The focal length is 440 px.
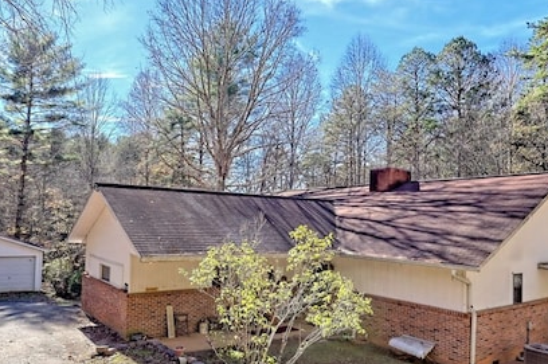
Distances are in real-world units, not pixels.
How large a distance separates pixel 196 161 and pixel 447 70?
17.1 meters

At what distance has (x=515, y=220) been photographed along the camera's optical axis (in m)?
11.4

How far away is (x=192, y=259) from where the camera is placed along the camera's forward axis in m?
12.4

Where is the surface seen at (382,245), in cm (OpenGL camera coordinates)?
(317, -185, -1310)

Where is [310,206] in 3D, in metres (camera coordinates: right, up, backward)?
(1.43, -0.94, -17.25)

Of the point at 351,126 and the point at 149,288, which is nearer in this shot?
the point at 149,288

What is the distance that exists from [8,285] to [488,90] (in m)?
29.1

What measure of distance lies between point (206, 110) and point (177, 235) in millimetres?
12500

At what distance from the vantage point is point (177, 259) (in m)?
11.7

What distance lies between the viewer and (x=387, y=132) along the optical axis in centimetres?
2945

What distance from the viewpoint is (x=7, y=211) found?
2768 centimetres

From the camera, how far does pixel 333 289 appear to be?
9.92 m

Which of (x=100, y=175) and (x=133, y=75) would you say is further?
(x=100, y=175)

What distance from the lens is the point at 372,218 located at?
15.4 meters

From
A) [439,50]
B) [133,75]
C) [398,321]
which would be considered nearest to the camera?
[398,321]

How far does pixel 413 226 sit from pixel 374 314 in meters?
2.89

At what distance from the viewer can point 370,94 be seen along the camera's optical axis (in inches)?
1123

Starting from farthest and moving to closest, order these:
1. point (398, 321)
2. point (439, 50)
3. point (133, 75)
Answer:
point (439, 50) > point (133, 75) > point (398, 321)

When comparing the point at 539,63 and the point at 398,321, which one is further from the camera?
the point at 539,63

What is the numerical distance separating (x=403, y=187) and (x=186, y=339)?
1039cm

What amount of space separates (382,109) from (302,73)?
7.00 metres

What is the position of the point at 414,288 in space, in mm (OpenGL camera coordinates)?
(3791, -2868, -12069)

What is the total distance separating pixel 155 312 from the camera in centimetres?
1241
